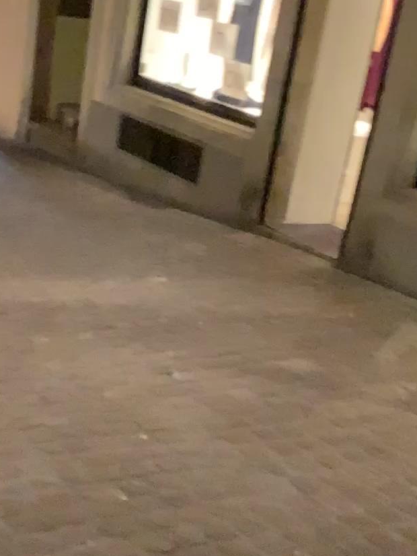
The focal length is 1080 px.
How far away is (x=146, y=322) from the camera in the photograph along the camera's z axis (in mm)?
4418

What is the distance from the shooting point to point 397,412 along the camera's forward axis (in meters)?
3.76

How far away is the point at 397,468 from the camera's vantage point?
130 inches

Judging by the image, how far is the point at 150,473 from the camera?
2994 millimetres

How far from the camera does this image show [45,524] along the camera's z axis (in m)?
2.60

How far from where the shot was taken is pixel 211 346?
4208 mm
